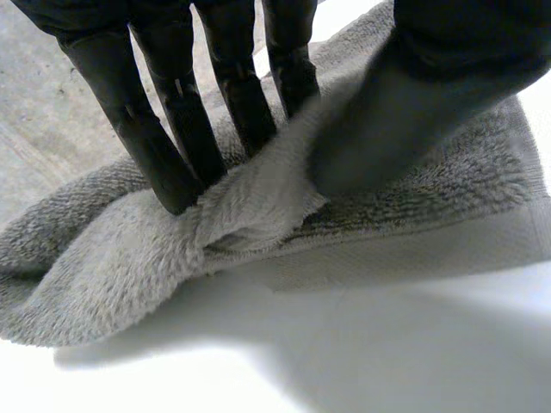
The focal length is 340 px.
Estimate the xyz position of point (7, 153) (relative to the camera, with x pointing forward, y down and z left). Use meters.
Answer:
(0.484, -0.081, 0.389)

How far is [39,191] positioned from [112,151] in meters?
0.126

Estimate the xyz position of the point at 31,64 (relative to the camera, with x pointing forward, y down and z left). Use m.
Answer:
(0.495, -0.215, 0.362)

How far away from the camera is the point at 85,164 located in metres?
0.547

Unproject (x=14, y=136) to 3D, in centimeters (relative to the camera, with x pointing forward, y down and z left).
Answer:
(48.7, -10.6, 38.2)

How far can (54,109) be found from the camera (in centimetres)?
51.6

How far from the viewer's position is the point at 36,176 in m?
0.507

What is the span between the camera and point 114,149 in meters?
0.574

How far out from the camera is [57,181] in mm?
524

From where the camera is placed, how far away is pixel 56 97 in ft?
1.694

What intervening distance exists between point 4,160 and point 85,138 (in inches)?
4.43

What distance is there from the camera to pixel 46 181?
1.692 ft

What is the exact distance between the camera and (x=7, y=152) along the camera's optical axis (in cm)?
48.4

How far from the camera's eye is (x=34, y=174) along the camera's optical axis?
0.506 m
